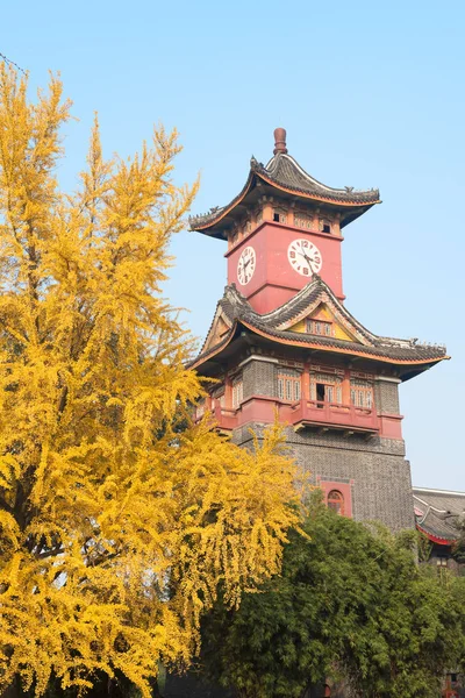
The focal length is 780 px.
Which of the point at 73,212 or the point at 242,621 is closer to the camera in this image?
the point at 73,212

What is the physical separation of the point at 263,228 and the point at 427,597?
51.5 ft

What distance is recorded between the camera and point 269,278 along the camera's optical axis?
28.3 m

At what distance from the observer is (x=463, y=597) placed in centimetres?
1838

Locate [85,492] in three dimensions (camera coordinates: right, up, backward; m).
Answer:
(-1.69, -1.65, -8.93)

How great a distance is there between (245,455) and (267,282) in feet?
59.0

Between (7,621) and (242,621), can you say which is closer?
(7,621)

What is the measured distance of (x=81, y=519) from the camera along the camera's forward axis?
8.97 metres

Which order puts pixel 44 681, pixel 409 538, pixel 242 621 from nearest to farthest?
pixel 44 681
pixel 242 621
pixel 409 538

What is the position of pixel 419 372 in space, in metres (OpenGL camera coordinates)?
(6.56, -0.84, -27.25)

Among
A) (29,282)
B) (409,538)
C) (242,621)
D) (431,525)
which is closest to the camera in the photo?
(29,282)

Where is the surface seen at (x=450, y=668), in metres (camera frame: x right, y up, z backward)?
(4.92, -7.21, -17.50)

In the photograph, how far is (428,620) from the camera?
1652 cm

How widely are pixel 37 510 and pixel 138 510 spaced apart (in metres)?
1.43

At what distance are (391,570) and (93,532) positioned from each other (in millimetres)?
10341

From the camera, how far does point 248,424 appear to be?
24.1 m

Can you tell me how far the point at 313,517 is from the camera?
60.4ft

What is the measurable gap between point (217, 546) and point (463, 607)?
10597 mm

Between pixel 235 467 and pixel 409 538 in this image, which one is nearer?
pixel 235 467

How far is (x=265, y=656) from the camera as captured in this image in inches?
571

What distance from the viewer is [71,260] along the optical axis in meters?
9.48

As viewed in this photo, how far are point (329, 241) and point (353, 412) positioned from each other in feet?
26.6

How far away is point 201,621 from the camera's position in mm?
15508
